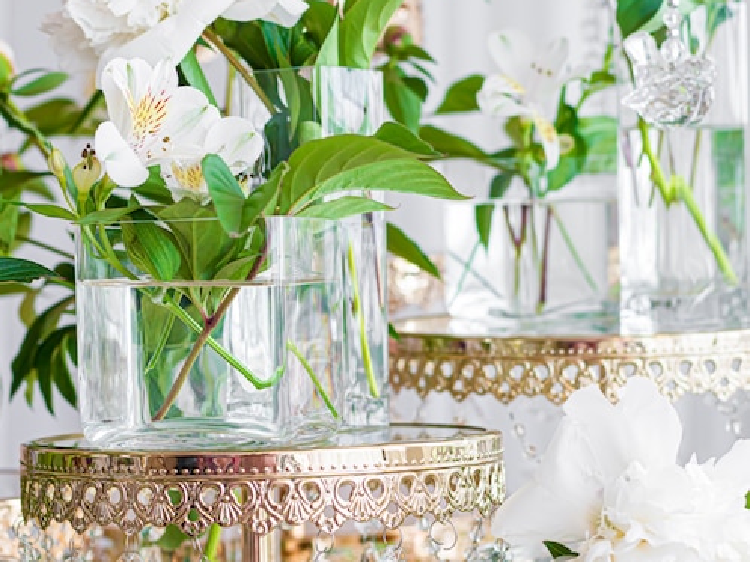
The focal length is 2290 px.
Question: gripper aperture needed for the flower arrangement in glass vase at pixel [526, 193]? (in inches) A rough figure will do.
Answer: 4 inches

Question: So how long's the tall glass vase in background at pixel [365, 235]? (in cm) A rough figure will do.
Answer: 19 centimeters

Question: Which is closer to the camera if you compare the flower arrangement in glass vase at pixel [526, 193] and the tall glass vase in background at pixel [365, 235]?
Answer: The tall glass vase in background

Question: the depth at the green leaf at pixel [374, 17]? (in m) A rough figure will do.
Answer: 1.22 meters

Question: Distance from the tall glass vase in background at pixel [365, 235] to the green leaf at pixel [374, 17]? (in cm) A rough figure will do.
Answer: 12 centimeters

